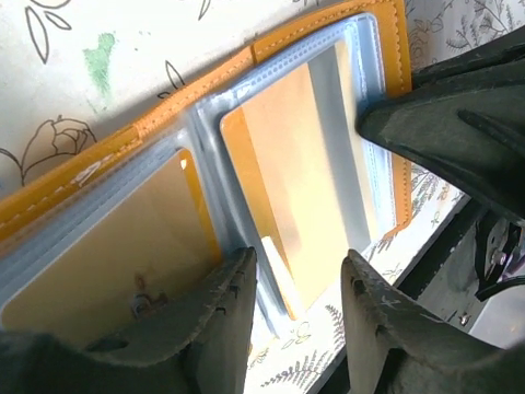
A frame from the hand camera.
Figure out the distance from the fingertips to the beige credit card at (147, 252). Give it in centimeters. Format: JSON -> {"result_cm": 5.1}
